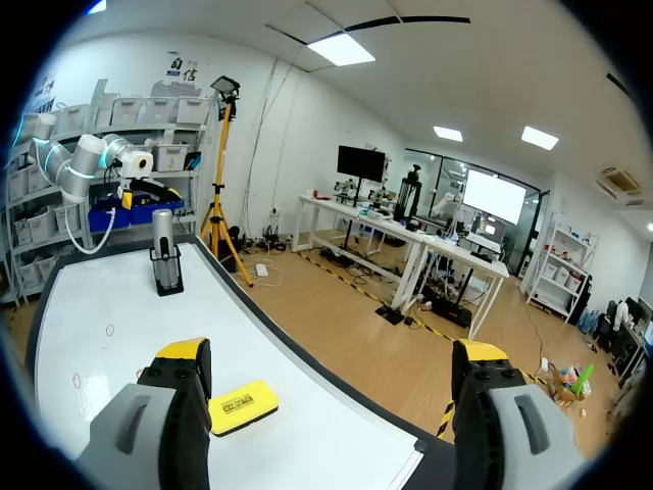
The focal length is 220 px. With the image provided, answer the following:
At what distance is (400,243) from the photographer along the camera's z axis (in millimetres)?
4222

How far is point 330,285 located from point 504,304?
2597mm

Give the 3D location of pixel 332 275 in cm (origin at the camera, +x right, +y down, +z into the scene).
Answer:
(0.3, 28.5, 242.0)

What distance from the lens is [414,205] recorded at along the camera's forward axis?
4.06 m

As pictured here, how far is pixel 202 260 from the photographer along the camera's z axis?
0.59 meters

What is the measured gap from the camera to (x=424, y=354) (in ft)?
4.63

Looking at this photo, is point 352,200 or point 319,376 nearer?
point 319,376

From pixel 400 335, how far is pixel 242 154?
2.61m

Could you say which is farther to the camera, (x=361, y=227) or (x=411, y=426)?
(x=361, y=227)

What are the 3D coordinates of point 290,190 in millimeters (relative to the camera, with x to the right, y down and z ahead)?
(-618, -883, 3080)

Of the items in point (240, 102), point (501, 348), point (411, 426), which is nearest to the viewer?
point (411, 426)

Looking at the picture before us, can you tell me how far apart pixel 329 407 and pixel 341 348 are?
1215 mm

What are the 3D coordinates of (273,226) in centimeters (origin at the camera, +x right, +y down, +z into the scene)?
(-84.7, -34.7, 306.2)

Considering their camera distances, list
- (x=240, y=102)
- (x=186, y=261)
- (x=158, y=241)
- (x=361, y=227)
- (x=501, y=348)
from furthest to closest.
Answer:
1. (x=361, y=227)
2. (x=240, y=102)
3. (x=501, y=348)
4. (x=186, y=261)
5. (x=158, y=241)

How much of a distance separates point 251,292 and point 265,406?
1.69 metres

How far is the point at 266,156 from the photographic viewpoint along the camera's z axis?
2585 mm

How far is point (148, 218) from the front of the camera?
127.5 centimetres

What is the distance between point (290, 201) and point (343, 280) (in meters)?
1.53

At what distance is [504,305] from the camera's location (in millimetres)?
2316

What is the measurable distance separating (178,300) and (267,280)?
5.463 ft

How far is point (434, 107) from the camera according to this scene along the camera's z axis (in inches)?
109.33

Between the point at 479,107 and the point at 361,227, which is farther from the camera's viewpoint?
the point at 361,227

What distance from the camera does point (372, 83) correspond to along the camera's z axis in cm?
258.2
